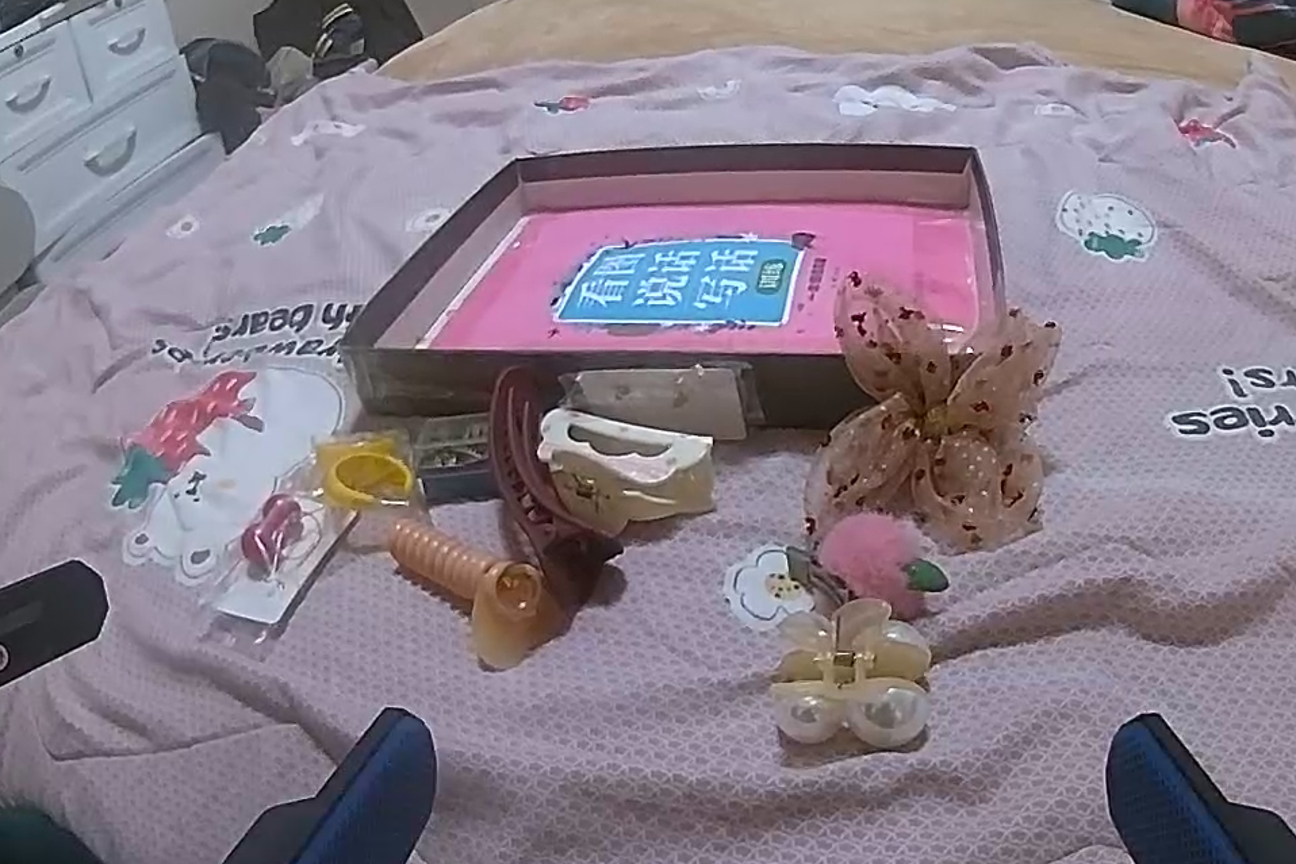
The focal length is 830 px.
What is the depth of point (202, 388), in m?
0.411
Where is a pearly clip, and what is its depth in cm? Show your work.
Position in the image: (616, 473)
Edge pixels: (543, 461), (713, 497)
Size in pixels = sqrt((713 - 543)**2 + (497 - 461)**2) = 174 px
Actual size ~ 6.7 cm
Depth = focal length * actual size / size in pixels = 830 * 6.7 / 174 = 32.0 cm
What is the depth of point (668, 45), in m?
0.898
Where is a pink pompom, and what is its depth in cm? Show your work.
Position in the image: (871, 552)
Edge pixels: (839, 521), (926, 594)
Size in pixels = sqrt((926 - 839)**2 + (594 - 521)**2) = 114 px
Actual size ~ 3.5 cm
Depth = focal length * actual size / size in pixels = 830 * 3.5 / 114 = 25.5 cm
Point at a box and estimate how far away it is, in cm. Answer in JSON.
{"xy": [654, 253], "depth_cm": 46.2}
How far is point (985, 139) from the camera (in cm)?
55.9
